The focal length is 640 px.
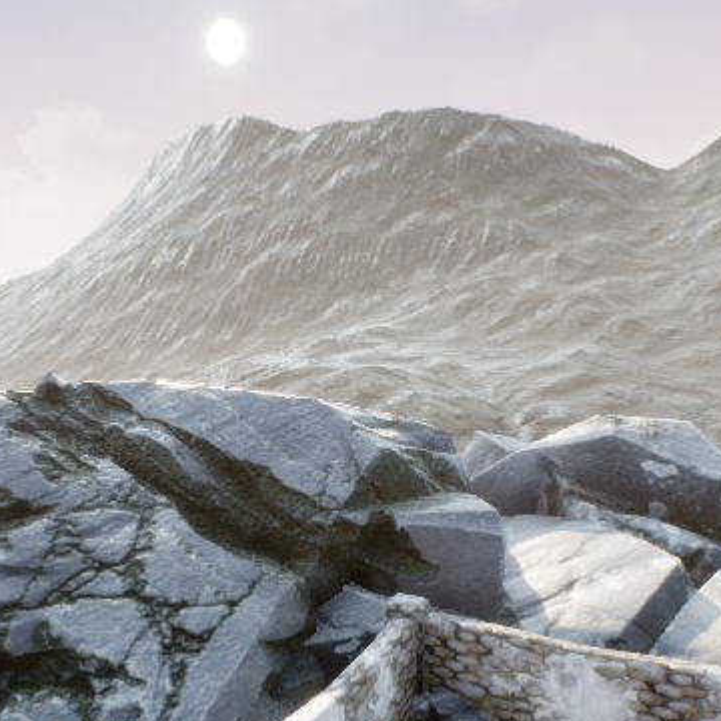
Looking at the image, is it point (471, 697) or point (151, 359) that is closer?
point (471, 697)

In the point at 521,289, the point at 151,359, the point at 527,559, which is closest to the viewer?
the point at 527,559

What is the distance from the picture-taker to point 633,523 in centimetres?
1755

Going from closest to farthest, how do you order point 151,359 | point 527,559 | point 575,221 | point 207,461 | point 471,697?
point 471,697, point 207,461, point 527,559, point 151,359, point 575,221

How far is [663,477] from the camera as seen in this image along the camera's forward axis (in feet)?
62.0

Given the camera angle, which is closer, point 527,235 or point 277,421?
point 277,421

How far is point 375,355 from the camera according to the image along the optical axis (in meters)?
51.8

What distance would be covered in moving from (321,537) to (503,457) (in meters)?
10.9

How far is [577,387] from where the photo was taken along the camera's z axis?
141 ft

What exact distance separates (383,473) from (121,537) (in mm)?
6549

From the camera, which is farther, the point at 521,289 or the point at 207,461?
the point at 521,289

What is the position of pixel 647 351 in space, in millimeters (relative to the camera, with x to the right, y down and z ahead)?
(21010, -188, 52089)

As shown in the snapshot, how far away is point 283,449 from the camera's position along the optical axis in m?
15.4

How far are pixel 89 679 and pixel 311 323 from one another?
68.1 metres

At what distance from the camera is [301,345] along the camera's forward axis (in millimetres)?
65971

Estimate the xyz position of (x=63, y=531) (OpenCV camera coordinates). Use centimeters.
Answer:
(-615, 355, 1220)

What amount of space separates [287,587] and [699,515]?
12189 millimetres

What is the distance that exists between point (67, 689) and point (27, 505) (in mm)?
4453

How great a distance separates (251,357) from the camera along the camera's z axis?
70021 millimetres

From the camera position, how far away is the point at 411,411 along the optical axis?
36.5 m

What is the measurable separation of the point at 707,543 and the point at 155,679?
44.2 feet

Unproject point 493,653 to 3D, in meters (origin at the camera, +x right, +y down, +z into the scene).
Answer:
(2.30, 5.17, 11.08)

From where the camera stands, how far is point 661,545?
16.7 m
